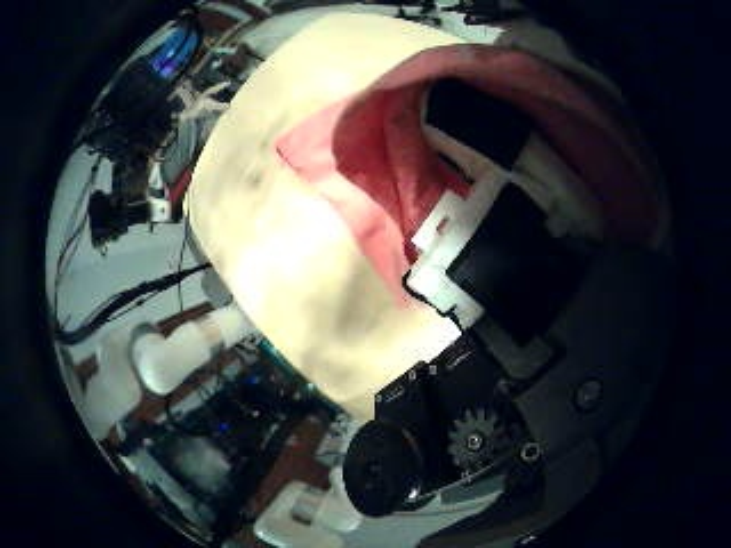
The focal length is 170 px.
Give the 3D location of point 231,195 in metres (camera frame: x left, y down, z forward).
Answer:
(0.271, -0.157, 0.295)

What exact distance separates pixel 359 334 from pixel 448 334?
13.9 cm

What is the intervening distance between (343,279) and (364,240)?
7.0 centimetres

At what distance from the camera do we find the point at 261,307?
32.7 cm

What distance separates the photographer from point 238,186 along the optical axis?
0.284 meters

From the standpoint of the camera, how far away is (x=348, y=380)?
0.300 metres

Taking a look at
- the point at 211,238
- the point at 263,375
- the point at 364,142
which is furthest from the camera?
the point at 263,375

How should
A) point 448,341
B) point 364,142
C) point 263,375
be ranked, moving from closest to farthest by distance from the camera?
point 364,142, point 448,341, point 263,375

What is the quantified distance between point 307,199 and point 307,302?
169 millimetres

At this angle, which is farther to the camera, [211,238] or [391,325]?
[211,238]

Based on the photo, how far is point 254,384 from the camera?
0.581 metres

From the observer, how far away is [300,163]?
0.222 metres

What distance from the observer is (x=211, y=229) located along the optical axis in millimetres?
337

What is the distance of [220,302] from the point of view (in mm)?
627

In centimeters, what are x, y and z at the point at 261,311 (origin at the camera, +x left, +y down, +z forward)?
(20.8, 9.0, 33.0)

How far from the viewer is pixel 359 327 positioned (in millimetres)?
267

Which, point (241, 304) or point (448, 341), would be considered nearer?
point (448, 341)

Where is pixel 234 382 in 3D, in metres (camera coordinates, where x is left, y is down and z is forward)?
(0.557, 0.504, 0.564)

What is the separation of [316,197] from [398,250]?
144 millimetres

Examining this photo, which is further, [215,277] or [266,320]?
[215,277]

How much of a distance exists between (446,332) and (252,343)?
50.1 centimetres

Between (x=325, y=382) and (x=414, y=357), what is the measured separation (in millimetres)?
202

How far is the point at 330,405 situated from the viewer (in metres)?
0.404
